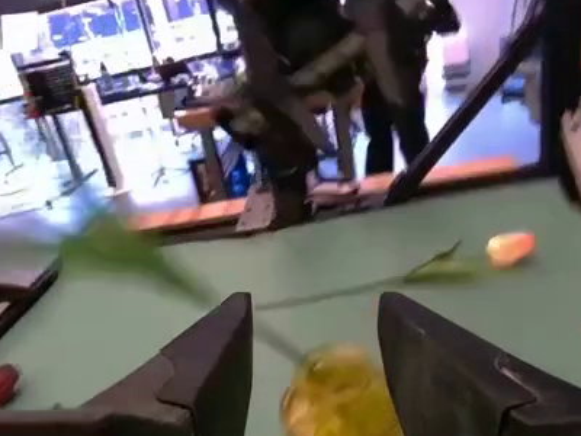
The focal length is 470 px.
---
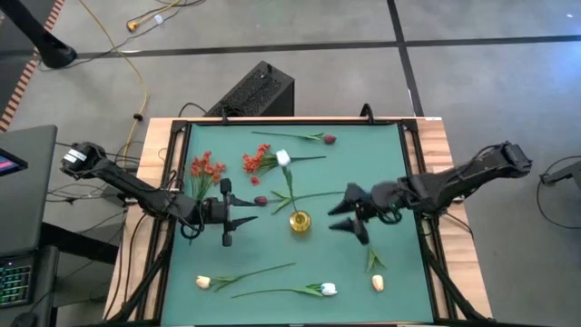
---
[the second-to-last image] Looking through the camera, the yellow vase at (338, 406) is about 10in away.
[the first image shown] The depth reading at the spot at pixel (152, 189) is 141in.
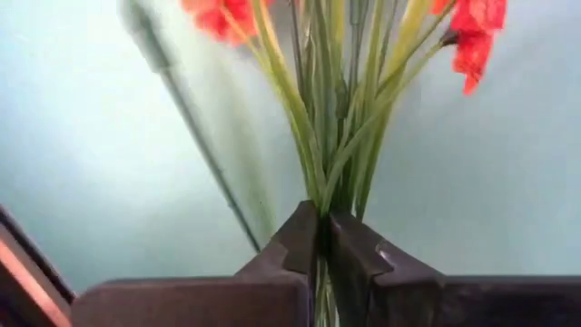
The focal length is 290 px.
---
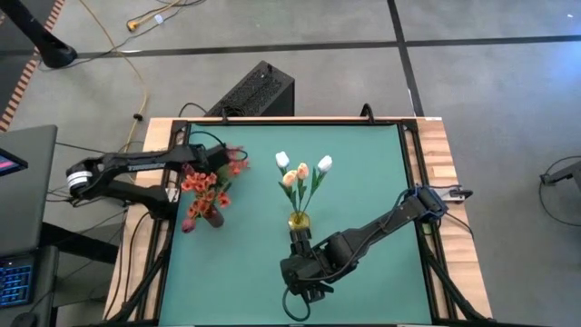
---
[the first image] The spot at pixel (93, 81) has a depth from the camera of 144in.
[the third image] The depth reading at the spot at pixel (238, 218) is 6in.
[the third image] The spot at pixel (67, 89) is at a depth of 6in.
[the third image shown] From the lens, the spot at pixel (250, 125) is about 6in away.
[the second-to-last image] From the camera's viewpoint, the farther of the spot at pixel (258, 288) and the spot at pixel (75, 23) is the spot at pixel (75, 23).
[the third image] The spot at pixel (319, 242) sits 3in from the camera.
